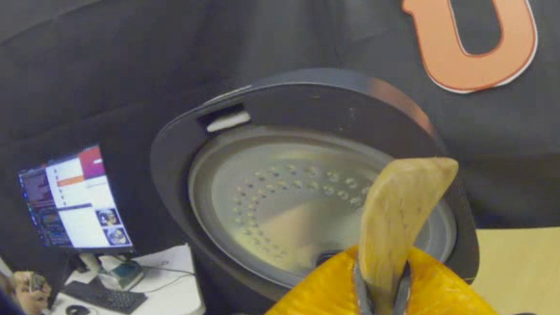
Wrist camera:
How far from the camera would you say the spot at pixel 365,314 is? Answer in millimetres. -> Its depth is about 88 mm.
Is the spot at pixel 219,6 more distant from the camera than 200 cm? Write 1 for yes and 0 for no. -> 0
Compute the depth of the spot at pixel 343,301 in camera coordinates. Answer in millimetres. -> The camera is 97 mm from the spot at pixel 343,301.
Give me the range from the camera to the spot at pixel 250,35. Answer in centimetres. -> 89.7 cm from the camera.
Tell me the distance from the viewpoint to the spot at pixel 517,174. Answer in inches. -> Estimated at 19.9 in.
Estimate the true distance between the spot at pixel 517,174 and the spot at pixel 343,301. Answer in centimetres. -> Around 60.6 cm, point to point.
